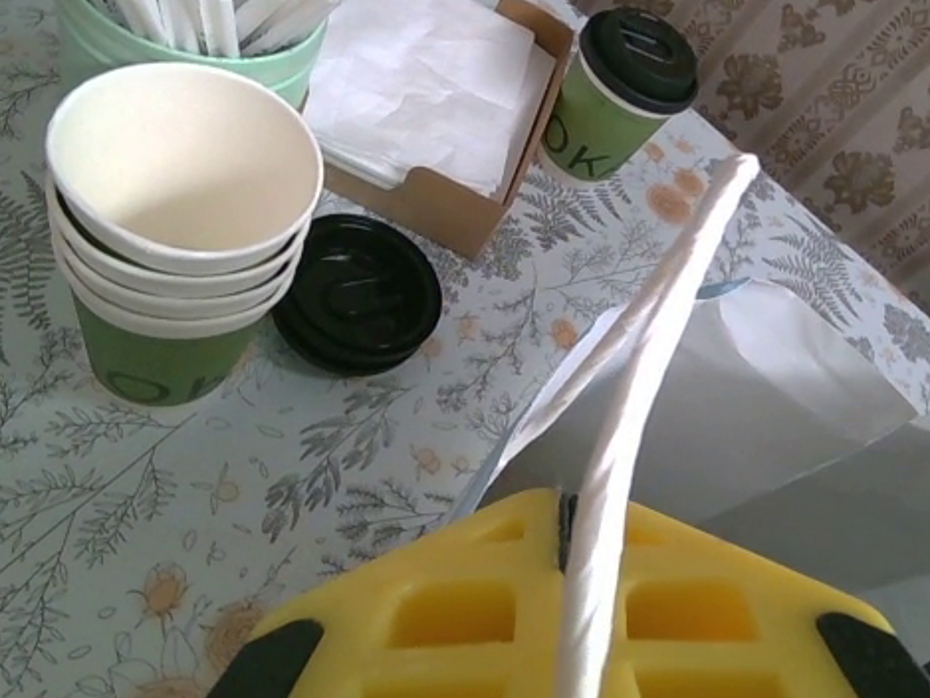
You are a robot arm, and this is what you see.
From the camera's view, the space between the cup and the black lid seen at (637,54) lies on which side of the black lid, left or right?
Left
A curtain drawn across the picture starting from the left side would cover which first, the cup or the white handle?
The cup
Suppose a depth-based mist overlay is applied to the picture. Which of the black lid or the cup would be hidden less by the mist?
The cup
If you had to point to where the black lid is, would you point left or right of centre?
Right
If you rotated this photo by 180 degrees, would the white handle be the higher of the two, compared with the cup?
Yes
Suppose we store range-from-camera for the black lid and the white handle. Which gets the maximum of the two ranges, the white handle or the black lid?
The black lid
